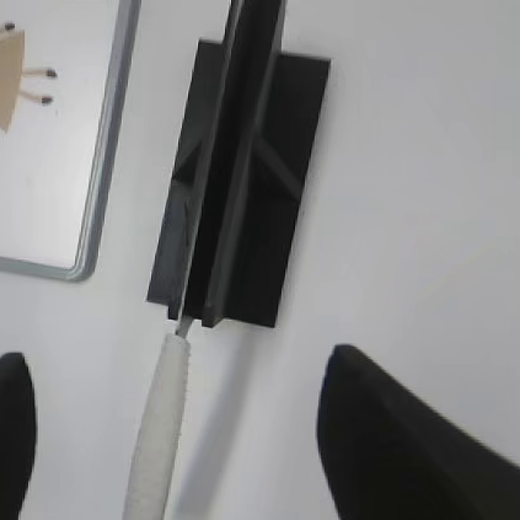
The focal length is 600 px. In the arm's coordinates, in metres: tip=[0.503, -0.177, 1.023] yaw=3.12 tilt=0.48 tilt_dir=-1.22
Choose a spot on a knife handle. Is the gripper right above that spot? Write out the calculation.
Knife handle: pixel (159, 449)
Where the gripper would land: (247, 323)
Error right in the image: about -0.023 m
Error up in the image: about -0.035 m
Image right, in the arm's axes = (cos(yaw), sin(yaw)) = (cos(3.12), sin(3.12)) = (-1.000, 0.022)
Image up, in the arm's axes = (-sin(yaw), cos(yaw)) = (-0.022, -1.000)
Move = error right * image right + error up * image up = -0.023 * (-1.000, 0.022) + (-0.035) * (-0.022, -1.000) = (0.024, 0.034) m
Target = tip + move = (0.503, -0.177) + (0.024, 0.034) = (0.527, -0.143) m
Length of the move = sqrt(0.024^2 + 0.034^2) = 0.042 m
Lined up (within 0.02 m)? 0.042 >= 0.02, so no
